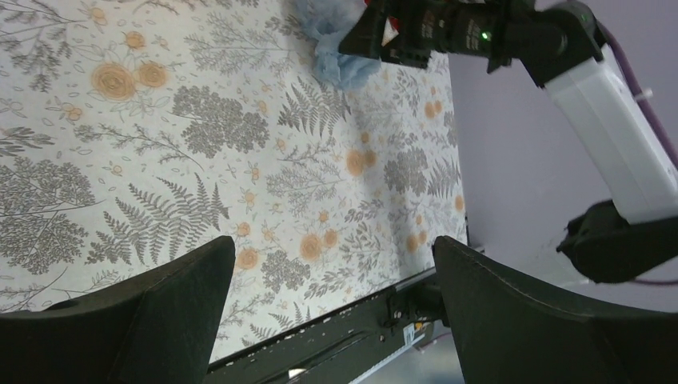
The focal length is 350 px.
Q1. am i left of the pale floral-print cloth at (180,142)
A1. nope

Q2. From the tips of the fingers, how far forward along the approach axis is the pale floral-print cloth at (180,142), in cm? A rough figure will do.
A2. 23 cm

